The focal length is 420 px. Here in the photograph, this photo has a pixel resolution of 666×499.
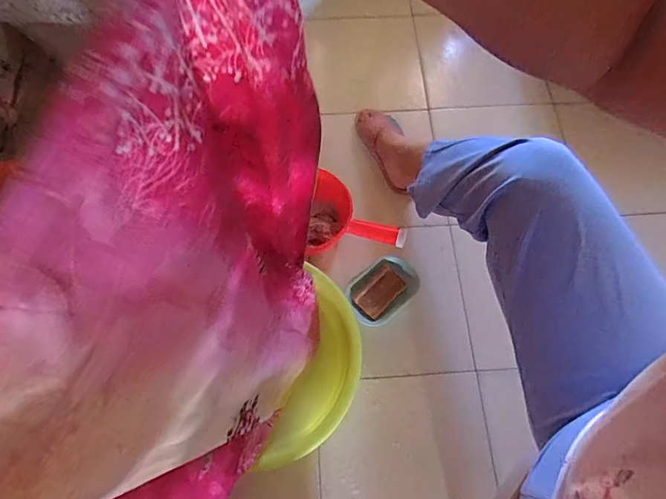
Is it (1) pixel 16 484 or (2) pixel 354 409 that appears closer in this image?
(1) pixel 16 484

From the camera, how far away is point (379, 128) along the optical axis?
2.804ft

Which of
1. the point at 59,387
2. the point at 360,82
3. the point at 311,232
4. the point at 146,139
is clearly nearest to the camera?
the point at 59,387

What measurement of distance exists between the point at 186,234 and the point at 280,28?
0.132 m

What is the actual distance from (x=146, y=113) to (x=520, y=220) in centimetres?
44.8

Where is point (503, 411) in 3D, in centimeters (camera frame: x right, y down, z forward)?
(30.4, 28.8, 75.5)

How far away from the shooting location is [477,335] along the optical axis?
795 millimetres

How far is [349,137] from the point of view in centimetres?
99.5

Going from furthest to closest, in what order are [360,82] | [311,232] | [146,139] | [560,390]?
[360,82], [311,232], [560,390], [146,139]

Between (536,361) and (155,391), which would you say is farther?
(536,361)

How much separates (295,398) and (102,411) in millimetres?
493

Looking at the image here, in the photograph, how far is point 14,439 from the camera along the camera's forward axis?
17.7 centimetres

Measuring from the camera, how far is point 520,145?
1.714 feet

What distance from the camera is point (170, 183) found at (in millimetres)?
240

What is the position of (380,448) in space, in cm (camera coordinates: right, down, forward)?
(8.2, 34.5, 73.2)

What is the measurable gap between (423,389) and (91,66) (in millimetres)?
741

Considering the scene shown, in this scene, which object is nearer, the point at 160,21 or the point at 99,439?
the point at 160,21

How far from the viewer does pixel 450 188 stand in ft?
2.140

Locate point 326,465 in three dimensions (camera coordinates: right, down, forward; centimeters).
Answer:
(-1.1, 36.7, 72.0)

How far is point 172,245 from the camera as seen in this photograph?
0.254 m

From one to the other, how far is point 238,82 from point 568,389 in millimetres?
457

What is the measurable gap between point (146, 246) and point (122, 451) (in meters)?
0.122

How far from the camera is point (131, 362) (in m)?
0.243
